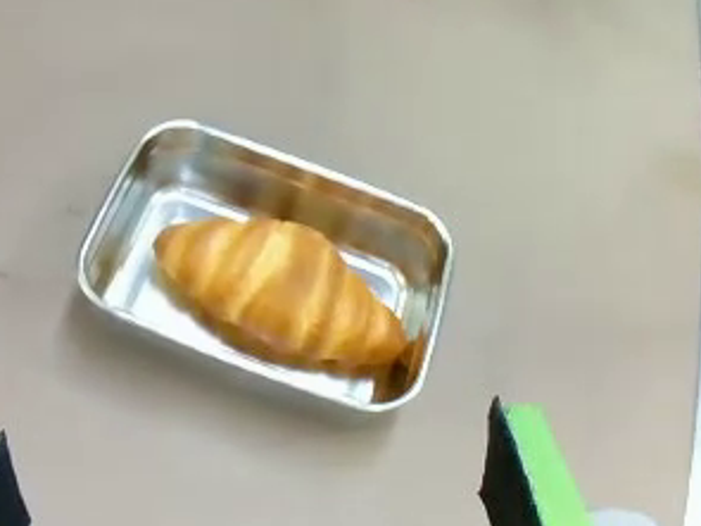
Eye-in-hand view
**Question:** Could you estimate how much farther the spot at pixel (635, 258) is from the camera than the spot at pixel (160, 353)? Report lengths in m.
**Answer:** 0.121 m

**Question:** Estimate depth: the spot at pixel (476, 29). Report lengths in m.
**Answer:** 0.652 m

**Question:** Judge whether the spot at pixel (535, 151) lies more than 0.3 m away from the camera.
**Answer:** yes

**Question:** In three-dimensional space, how far apart are the spot at pixel (476, 29) and the spot at pixel (459, 101)? Report lengths in m.
**Answer:** 0.081 m

